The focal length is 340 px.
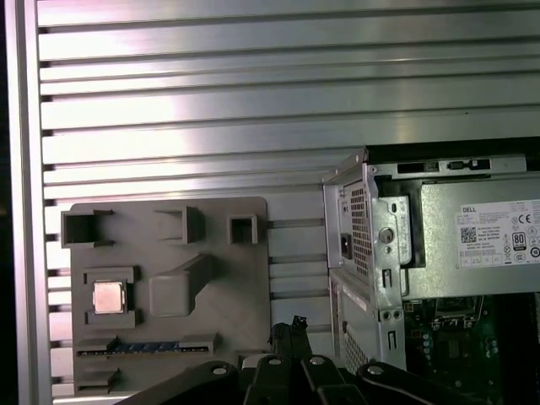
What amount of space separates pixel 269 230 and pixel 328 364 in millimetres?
271

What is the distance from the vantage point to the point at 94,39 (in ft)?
1.265

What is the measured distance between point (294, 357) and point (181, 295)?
0.417 feet

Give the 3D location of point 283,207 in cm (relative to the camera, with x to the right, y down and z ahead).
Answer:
(1.6, 0.0, 38.1)

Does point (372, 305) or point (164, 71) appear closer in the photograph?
point (372, 305)

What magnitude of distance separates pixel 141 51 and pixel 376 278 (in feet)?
1.179

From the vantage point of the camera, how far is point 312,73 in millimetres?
386

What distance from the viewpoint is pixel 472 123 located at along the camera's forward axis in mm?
385

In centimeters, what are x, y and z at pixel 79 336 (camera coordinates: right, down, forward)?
(-21.0, 14.3, 36.7)

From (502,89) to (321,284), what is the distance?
0.310 meters

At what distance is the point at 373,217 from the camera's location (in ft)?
0.683

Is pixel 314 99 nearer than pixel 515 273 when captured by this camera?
No

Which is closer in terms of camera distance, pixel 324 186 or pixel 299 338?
pixel 299 338

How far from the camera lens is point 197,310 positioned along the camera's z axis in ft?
1.213

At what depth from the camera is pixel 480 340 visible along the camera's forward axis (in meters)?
0.359

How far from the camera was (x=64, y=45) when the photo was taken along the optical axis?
0.385 meters

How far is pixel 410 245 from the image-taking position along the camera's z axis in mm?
210

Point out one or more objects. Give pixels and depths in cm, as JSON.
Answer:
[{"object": "cpu", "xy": [106, 297], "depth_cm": 35.6}]
